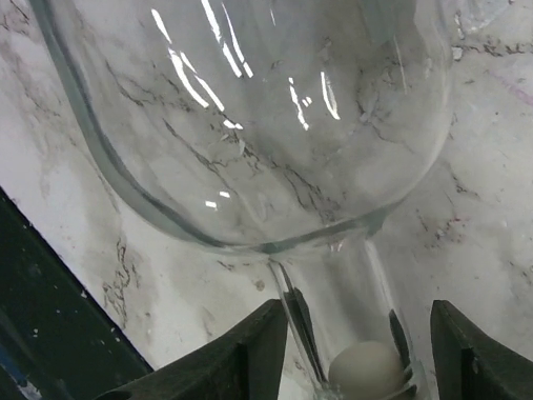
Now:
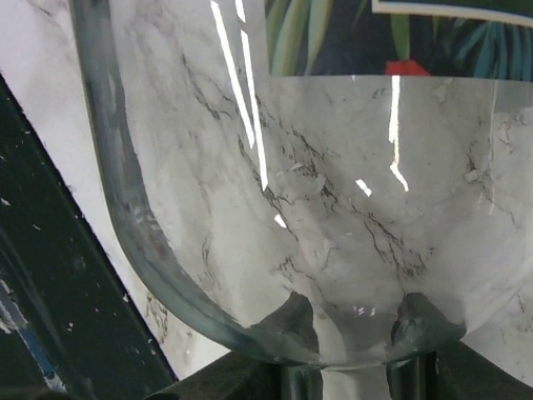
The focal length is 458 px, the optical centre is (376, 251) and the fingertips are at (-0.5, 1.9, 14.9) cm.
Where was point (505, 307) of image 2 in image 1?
[412, 229]
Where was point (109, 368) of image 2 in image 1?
[79, 365]
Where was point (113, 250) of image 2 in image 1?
[63, 249]
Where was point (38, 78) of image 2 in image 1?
out of view
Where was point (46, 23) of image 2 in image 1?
out of view
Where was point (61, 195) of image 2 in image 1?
[7, 209]
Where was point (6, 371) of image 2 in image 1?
out of view
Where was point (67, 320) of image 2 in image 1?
[31, 327]
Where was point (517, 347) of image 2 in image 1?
[429, 263]
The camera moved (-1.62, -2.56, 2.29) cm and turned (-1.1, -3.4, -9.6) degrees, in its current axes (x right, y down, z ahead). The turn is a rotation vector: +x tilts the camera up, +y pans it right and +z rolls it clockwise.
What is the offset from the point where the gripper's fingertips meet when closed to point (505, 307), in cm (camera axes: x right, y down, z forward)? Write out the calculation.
In image 1: (412, 229)
Lens distortion: small
Without the rotation = (412, 229) rotated by (1.1, 3.4, 9.6) degrees = (443, 229)
Shift in y = 229 − 307 = -78 px
Pixels from centre = 229 − 251 = -22 px
Depth = (focal length × move down − pixels from centre × move ahead) ÷ shift = (458 × (-2.56) − (-22) × 2.29) ÷ (-78) = (-1172.48 − (-50.38)) ÷ (-78) = -1122.1 ÷ (-78) = 14.4 cm
Right of the camera = (x − centre x) × depth ÷ focal length = (505 − 376) × 14.4 ÷ 458 = 4.1 cm
Down from the camera = (y − centre y) × depth ÷ focal length = (307 − 251) × 14.4 ÷ 458 = 1.8 cm
From the fingertips = (right, down, depth) − fingertips = (4.1, 1.8, 14.4) − (-0.5, 1.9, 14.9) = (4.6, -0.1, -0.5) cm
Is that point where the fingertips would close? maybe
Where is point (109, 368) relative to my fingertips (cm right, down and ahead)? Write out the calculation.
In image 1: (79, 365)
Lens distortion: small
Without the rotation = (79, 365) rotated by (1.1, 3.4, 9.6) degrees = (104, 305)
Shift in y = 305 − 368 = -63 px
Pixels from centre = 305 − 251 = 54 px
Depth = (focal length × move down − pixels from centre × move ahead) ÷ shift = (458 × (-2.56) − 54 × 2.29) ÷ (-63) = (-1172.48 − 123.66) ÷ (-63) = -1296.14 ÷ (-63) = 20.6 cm
Right of the camera ≈ -12.2 cm
Down from the camera ≈ 5.3 cm
From the fingertips = (right, down, depth) − fingertips = (-12.2, 5.3, 20.6) − (-0.5, 1.9, 14.9) = (-11.7, 3.4, 5.7) cm
Is that point where the fingertips would close? no
